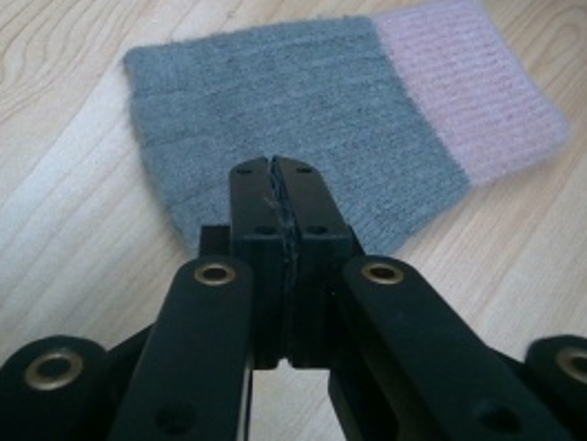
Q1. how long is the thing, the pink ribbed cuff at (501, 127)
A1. 8.0 centimetres.

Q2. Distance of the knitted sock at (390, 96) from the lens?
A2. 18.7 centimetres.

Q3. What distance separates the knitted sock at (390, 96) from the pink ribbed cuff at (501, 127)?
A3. 4.4 centimetres.

